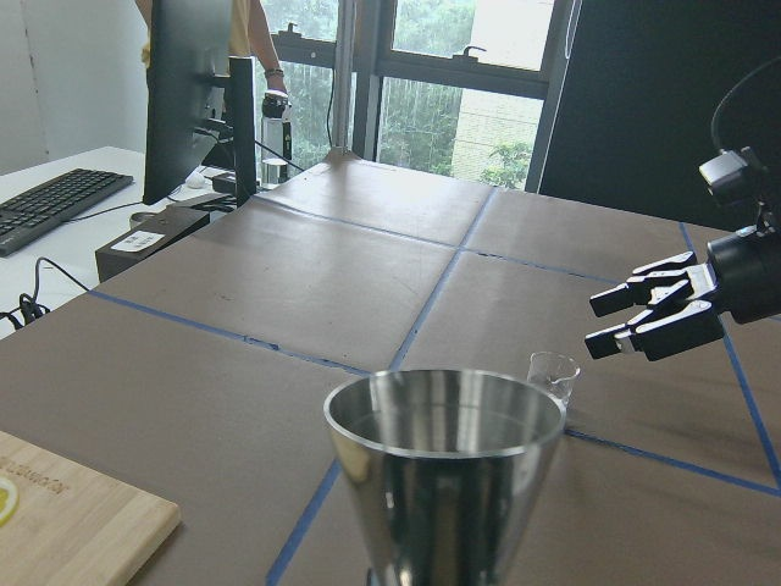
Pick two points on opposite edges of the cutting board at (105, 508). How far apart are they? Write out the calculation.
Physical span ~ 11.2 cm
Endpoints: (17, 508), (177, 508)
Apparent span = 177 - 17 = 160 px
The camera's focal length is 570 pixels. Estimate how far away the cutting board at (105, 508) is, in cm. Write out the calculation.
Depth = focal length * physical span / apparent span = 570 * 11.2 / 160 = 39.9 cm
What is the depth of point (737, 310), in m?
0.472
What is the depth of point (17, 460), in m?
0.447
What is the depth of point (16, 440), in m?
0.466
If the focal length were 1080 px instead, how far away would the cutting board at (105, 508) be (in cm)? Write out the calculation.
Depth = focal length * physical span / apparent span = 1080 * 11.2 / 160 = 75.6 cm
